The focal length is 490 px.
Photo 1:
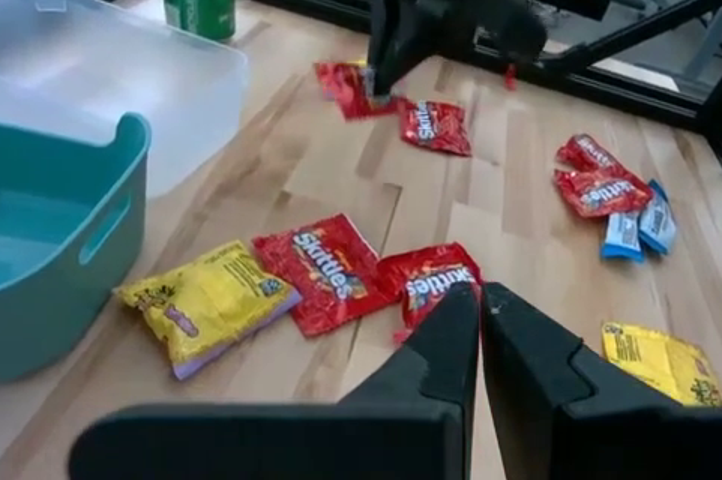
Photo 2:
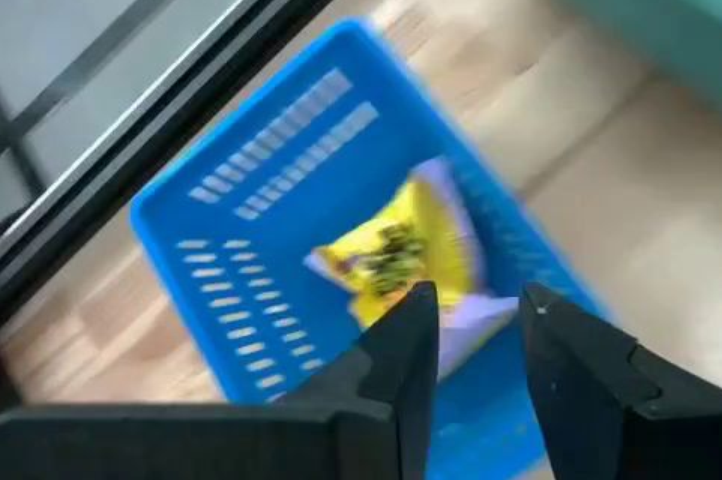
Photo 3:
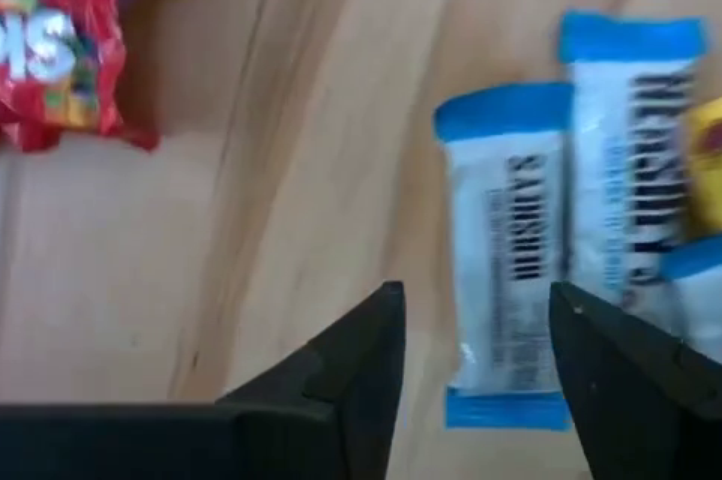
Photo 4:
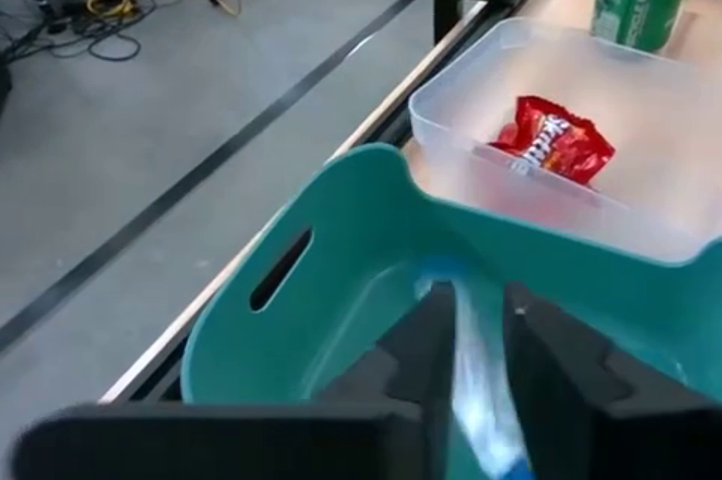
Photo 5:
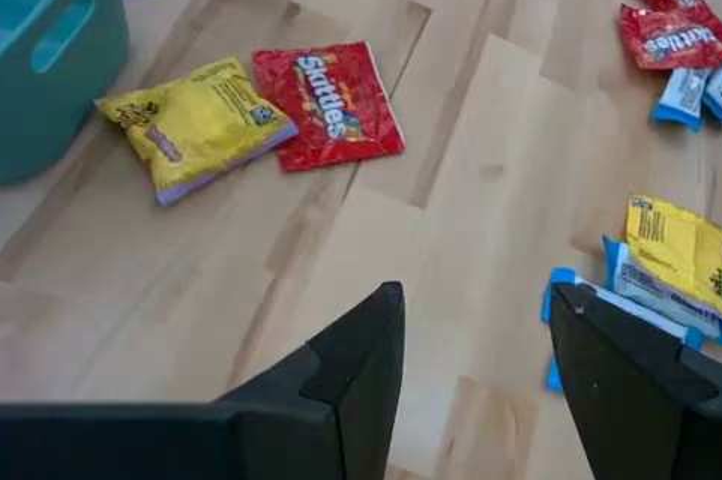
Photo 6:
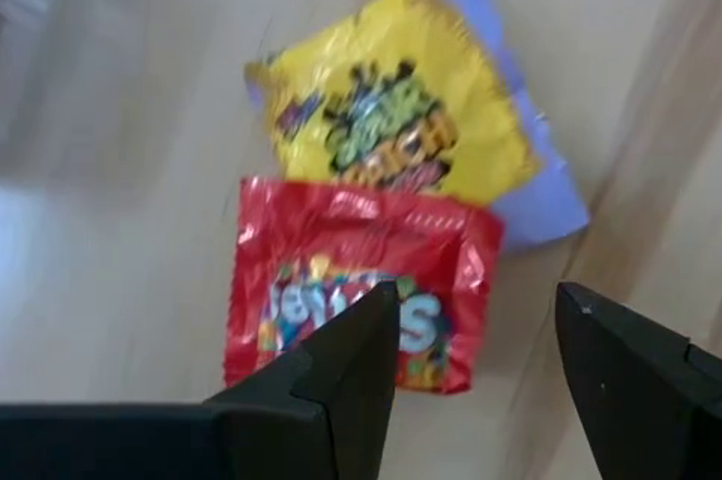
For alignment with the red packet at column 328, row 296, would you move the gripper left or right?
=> left
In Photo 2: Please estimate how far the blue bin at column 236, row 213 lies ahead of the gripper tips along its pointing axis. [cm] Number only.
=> 10.2
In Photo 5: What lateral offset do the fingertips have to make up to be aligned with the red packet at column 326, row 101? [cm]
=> left by 7.4
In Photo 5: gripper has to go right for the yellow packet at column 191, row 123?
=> no
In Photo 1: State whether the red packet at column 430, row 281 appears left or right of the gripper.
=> left
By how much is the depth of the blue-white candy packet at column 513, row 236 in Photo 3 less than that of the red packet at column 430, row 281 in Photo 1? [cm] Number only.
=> 20.2
